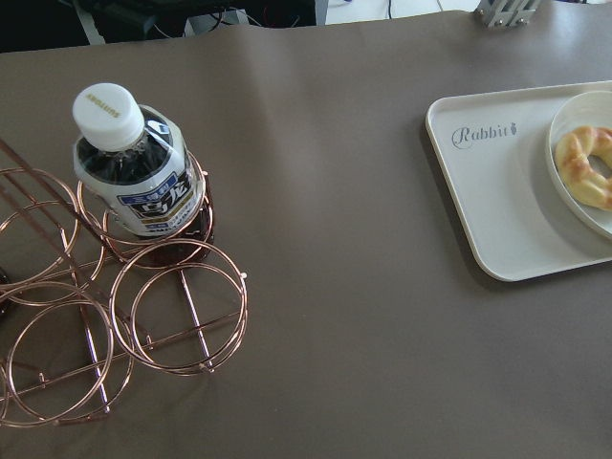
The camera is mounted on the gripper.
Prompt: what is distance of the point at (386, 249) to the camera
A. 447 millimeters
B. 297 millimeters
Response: A.

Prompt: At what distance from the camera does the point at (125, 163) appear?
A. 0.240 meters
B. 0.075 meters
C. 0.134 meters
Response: A.

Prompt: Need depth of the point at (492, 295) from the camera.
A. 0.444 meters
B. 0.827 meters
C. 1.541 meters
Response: A.

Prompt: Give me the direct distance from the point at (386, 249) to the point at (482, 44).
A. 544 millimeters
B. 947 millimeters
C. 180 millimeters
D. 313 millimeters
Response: D.

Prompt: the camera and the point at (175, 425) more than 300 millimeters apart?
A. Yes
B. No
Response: A.

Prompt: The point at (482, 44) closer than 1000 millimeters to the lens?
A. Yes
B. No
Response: A.

